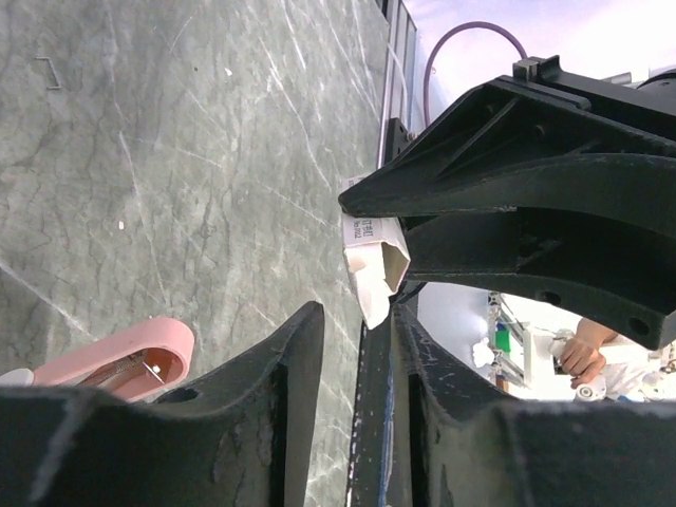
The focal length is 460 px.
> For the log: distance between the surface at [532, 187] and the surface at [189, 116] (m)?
0.208 meters
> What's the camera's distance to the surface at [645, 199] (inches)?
4.8 inches
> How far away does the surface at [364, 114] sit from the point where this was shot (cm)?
47.9 centimeters
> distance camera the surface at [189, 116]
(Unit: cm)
27.6 centimeters
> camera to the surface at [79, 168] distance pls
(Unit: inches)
8.6 inches
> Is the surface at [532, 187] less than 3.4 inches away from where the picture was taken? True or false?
false
